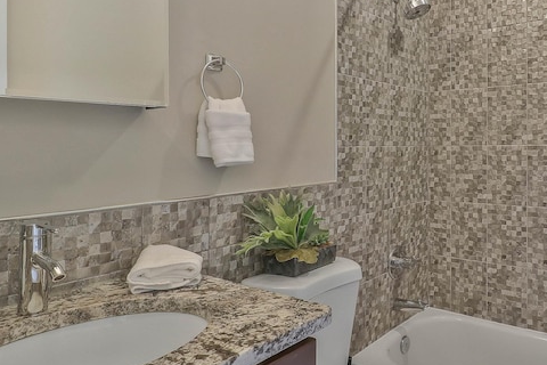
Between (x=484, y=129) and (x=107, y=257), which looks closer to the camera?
(x=107, y=257)

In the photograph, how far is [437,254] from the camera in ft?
8.09

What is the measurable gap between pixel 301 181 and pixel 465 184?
110cm

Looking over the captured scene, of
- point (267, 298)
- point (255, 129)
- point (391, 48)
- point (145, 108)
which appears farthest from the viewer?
point (391, 48)

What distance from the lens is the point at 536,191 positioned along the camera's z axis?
214cm

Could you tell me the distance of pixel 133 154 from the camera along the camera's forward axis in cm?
116

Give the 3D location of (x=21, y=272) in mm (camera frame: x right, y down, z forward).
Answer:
(-491, 174, 903)

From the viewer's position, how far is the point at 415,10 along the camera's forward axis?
6.44 ft

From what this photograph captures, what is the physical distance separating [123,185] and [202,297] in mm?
349

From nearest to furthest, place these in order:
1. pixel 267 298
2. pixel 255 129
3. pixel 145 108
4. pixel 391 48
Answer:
1. pixel 267 298
2. pixel 145 108
3. pixel 255 129
4. pixel 391 48

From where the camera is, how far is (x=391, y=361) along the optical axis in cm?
187

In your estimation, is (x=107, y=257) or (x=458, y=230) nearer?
(x=107, y=257)

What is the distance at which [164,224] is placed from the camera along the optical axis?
1.21 metres

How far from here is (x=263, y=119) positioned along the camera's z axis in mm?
1530

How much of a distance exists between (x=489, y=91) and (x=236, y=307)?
187cm

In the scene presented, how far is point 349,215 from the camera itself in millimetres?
1890

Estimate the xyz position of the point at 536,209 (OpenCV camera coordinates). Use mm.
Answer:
(1209, 123, 2147)

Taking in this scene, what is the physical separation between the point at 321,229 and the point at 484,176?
1.12 m

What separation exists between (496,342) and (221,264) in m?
1.51

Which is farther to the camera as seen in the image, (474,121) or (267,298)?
(474,121)

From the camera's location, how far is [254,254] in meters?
1.48

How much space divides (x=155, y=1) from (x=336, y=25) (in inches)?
34.3

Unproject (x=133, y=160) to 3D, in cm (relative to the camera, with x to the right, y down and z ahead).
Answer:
(-35, -6, 116)
